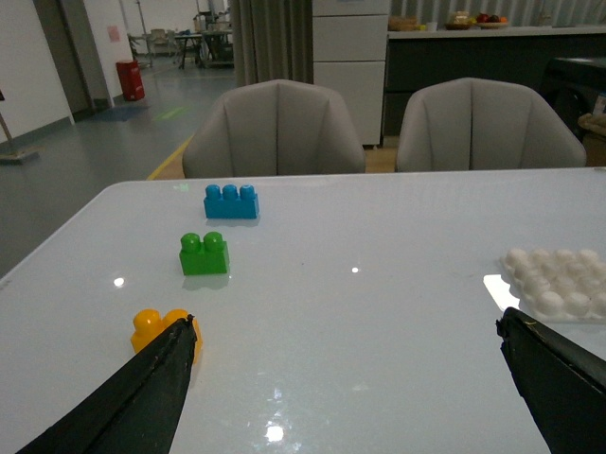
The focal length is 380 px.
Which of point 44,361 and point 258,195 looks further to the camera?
point 258,195

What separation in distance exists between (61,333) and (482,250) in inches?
23.44

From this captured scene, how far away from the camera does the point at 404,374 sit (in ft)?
1.29

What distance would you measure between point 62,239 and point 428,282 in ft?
2.03

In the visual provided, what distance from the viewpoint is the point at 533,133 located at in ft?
3.19

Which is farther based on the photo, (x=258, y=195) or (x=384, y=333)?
(x=258, y=195)

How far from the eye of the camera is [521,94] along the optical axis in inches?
39.14

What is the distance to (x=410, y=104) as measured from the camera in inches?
40.29

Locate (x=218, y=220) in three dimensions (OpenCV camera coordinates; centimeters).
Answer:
(-15.6, -2.1, 70.2)

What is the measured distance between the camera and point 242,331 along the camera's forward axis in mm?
455

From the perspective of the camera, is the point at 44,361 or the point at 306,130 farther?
the point at 306,130

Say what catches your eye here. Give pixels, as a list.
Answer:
- yellow block (156,327)

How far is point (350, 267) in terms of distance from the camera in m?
0.56

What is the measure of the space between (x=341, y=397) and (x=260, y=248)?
0.977 ft

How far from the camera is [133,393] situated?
0.235 ft

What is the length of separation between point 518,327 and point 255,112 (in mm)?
1034

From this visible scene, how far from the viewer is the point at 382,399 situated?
0.37 meters

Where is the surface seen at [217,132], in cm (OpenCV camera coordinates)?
(-23.1, -26.9, 102.1)
